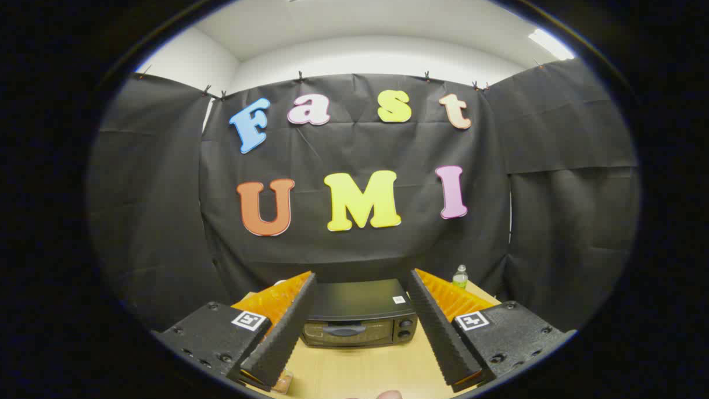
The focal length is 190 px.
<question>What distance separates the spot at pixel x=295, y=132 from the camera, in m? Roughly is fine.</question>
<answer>0.86</answer>
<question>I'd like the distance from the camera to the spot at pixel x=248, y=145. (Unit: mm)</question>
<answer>825</answer>
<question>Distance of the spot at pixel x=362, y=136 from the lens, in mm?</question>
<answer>886</answer>
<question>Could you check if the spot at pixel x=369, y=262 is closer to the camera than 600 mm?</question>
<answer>No.</answer>
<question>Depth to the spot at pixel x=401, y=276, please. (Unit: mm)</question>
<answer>837</answer>
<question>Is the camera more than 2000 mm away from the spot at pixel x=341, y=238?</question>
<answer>No.</answer>
